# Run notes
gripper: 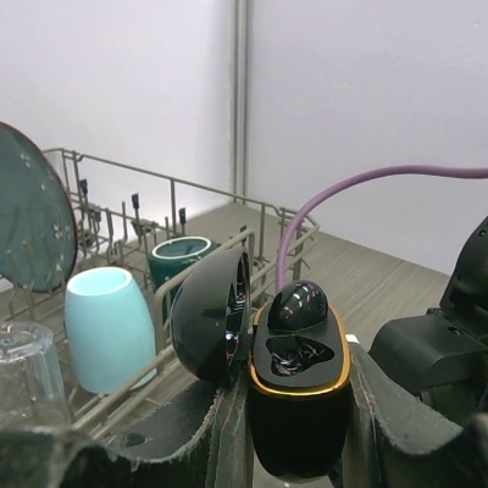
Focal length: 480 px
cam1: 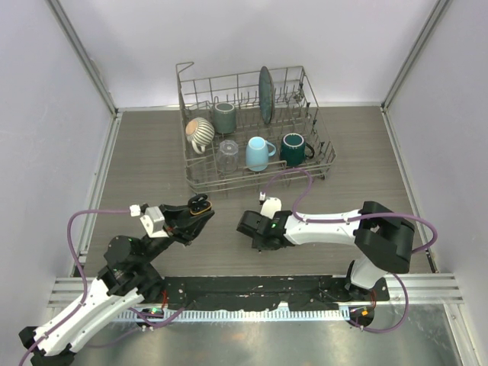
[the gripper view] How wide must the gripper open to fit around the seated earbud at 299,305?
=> 1.6 cm
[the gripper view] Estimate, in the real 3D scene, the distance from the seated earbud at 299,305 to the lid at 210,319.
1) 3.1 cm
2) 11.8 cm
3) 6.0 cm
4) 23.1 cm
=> 1
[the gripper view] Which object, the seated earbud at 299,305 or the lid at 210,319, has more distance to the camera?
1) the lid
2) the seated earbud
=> 2
